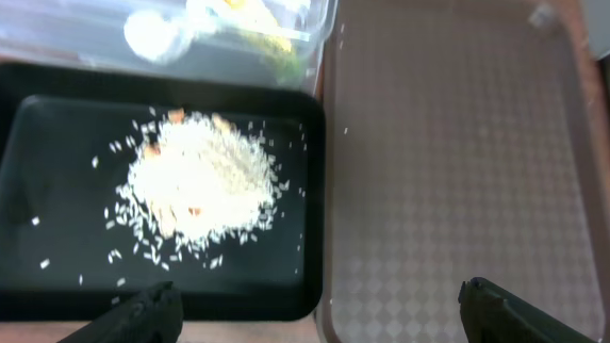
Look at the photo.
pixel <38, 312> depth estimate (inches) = 9.9
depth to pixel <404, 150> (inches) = 13.4
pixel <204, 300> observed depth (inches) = 10.9
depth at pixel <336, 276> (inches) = 11.6
